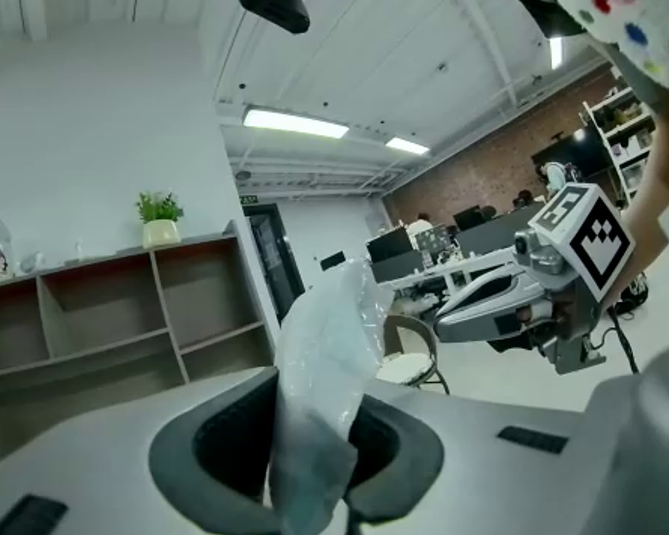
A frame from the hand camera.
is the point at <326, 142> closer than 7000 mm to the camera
yes
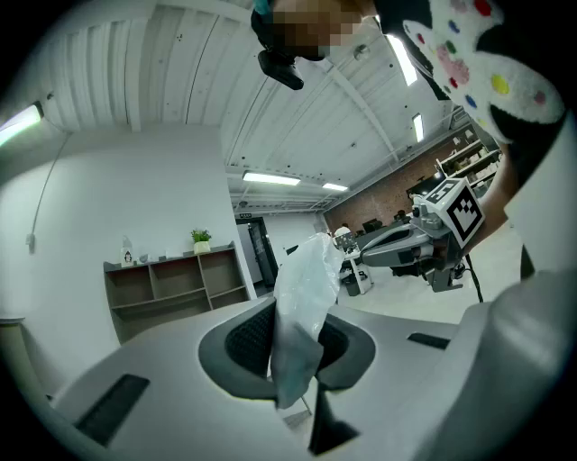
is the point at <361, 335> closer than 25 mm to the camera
no
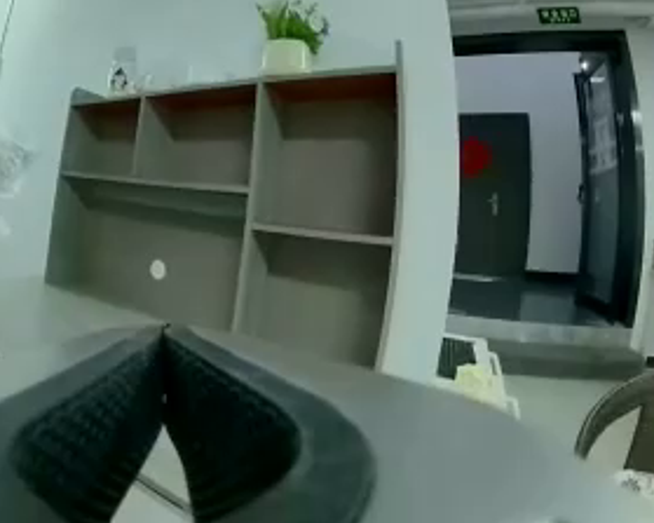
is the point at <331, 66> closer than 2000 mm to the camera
yes
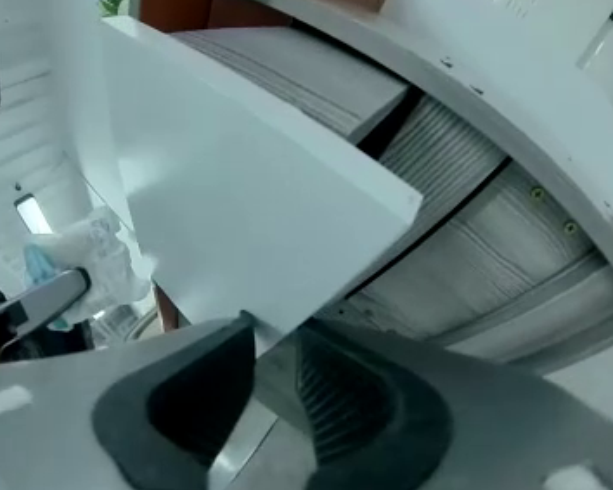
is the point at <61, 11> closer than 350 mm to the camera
no
